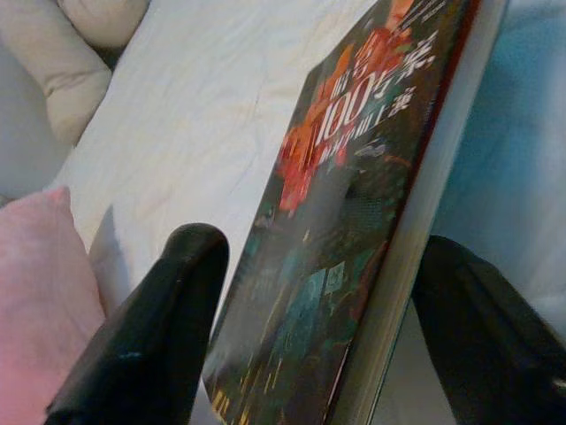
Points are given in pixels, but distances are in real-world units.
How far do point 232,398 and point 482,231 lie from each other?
0.373ft

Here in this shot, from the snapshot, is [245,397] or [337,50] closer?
[245,397]

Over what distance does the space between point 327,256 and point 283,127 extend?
0.491 feet

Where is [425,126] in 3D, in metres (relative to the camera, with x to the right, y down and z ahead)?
(0.035, -0.021, 0.090)

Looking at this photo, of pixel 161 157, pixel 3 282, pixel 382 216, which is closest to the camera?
pixel 382 216

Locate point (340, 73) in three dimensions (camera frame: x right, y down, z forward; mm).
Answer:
(28, -71, 184)

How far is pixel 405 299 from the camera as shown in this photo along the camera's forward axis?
80mm

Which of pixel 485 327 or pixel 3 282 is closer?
pixel 485 327

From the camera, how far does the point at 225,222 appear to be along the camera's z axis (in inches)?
9.63

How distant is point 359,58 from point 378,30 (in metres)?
0.014

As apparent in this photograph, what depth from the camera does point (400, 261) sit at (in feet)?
0.267

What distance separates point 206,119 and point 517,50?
0.264m

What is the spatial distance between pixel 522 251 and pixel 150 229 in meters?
0.299

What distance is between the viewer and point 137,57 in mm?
793

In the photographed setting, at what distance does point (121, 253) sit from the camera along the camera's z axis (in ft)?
1.217

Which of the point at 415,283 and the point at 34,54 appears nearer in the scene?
the point at 415,283

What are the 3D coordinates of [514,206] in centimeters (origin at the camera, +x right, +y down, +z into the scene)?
(8.2, -0.2, 12.7)

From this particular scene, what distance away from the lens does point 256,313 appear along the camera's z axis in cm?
15.4

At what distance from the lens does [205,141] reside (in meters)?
0.325

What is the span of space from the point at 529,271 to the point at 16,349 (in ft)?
0.799

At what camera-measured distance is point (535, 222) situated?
4.82 inches

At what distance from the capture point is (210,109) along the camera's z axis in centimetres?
35.0

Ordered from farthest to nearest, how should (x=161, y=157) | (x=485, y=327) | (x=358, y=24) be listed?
(x=161, y=157) > (x=358, y=24) > (x=485, y=327)
